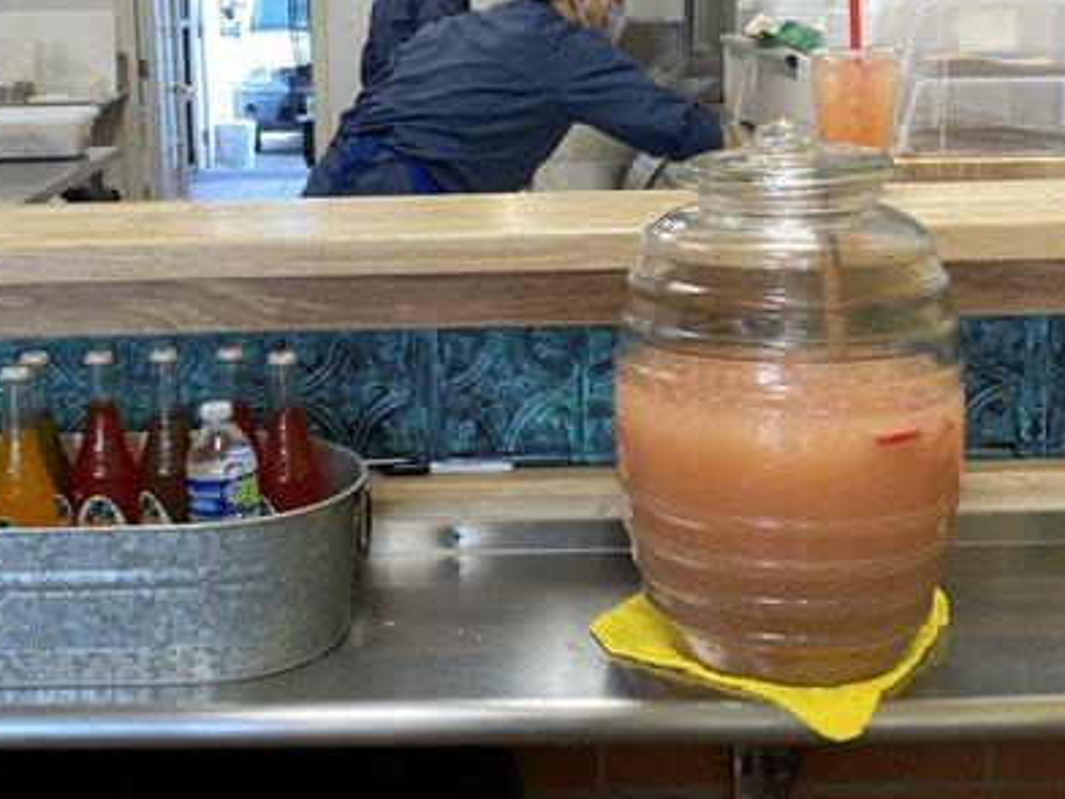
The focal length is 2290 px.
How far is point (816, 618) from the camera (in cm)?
175.9
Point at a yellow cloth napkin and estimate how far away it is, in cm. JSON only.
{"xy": [794, 699], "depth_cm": 175.4}
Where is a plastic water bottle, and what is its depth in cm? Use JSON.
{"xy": [221, 468], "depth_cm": 188.8}
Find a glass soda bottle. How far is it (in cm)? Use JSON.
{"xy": [104, 455], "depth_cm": 196.6}
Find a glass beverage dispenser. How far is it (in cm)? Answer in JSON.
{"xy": [789, 414], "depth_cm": 171.6}
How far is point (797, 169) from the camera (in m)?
1.78
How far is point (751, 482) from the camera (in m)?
1.73
